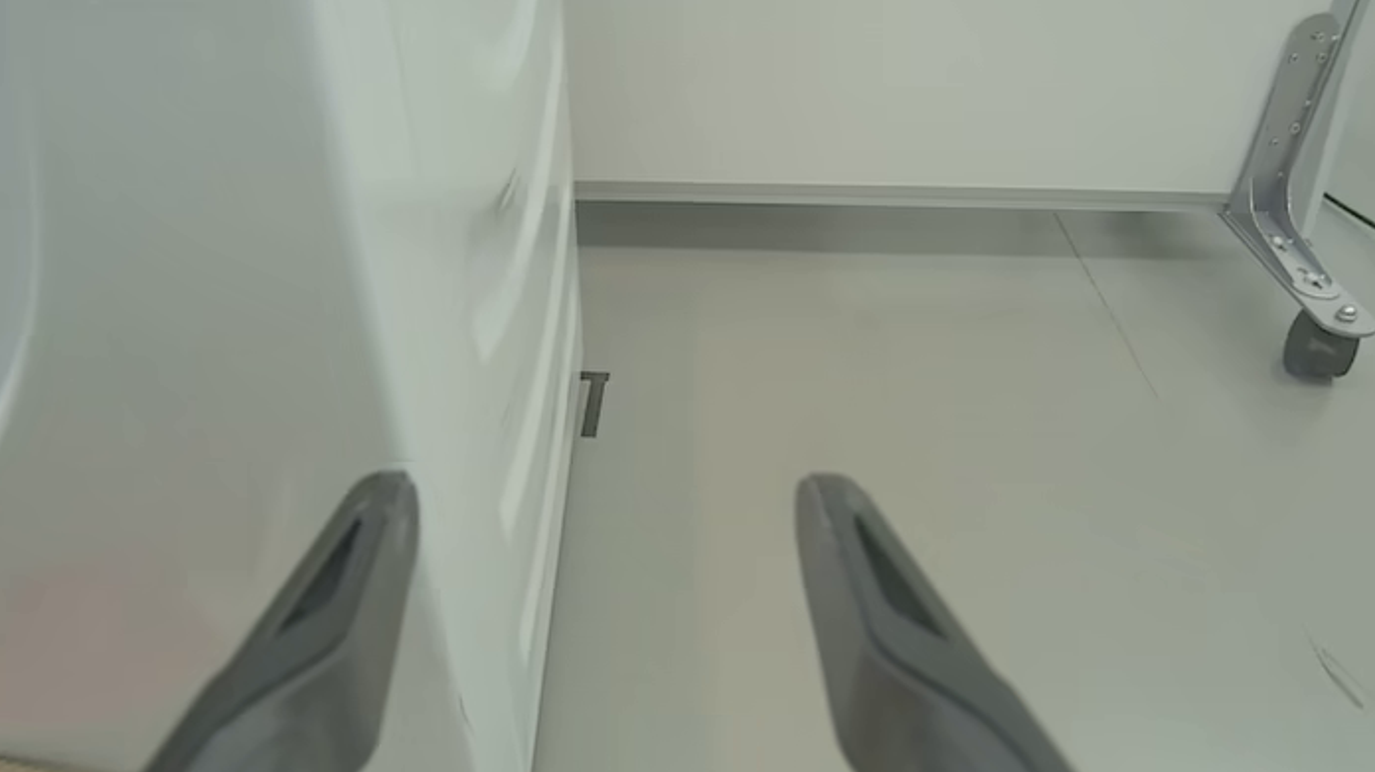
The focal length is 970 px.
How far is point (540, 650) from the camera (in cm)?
51.0
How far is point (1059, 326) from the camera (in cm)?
77.6
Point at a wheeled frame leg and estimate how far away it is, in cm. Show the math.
Location: (1334, 322)
Endpoints: (1275, 75), (1313, 377)
Span in the image = √((1313 - 1275)² + (377 - 75)²) = 304 px
Physical span ≈ 23.3 cm
Depth = focal length · physical span / span in the image = 970 · 23.3 / 304 = 74.3 cm
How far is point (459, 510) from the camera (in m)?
0.307
